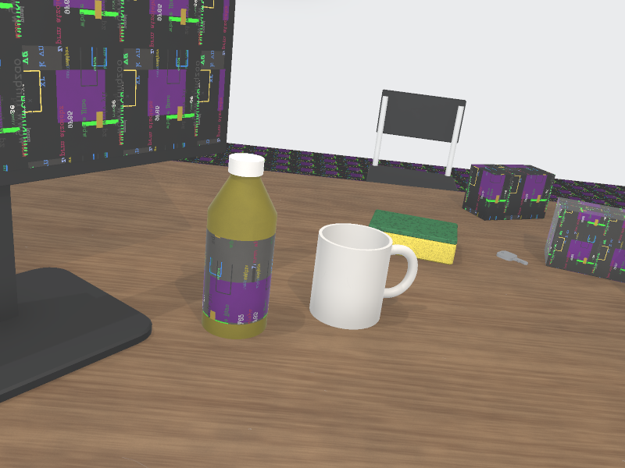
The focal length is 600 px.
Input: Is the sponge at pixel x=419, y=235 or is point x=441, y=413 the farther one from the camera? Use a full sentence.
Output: Of the sponge at pixel x=419, y=235 and point x=441, y=413, the one sitting further away is the sponge at pixel x=419, y=235.
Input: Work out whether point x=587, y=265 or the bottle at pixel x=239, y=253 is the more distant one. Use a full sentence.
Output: Of the two, point x=587, y=265 and the bottle at pixel x=239, y=253, the farther is point x=587, y=265.
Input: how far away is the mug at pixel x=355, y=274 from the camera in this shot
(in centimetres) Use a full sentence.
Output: In this image, the depth of the mug at pixel x=355, y=274 is roughly 55.8 centimetres.
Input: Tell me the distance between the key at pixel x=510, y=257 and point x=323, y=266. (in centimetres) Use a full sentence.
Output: A straight line from the key at pixel x=510, y=257 to point x=323, y=266 would be 34.7 centimetres long.
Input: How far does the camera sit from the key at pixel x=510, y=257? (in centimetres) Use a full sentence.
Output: The key at pixel x=510, y=257 lies at roughly 80.5 centimetres from the camera.
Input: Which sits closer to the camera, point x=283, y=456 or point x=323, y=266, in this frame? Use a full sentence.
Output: For point x=283, y=456 versus point x=323, y=266, closer to the camera is point x=283, y=456.
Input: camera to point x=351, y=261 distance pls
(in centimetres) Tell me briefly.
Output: The picture puts point x=351, y=261 at a depth of 55.3 centimetres.
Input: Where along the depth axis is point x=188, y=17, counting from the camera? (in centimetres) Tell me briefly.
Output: Point x=188, y=17 sits 55.0 centimetres from the camera.
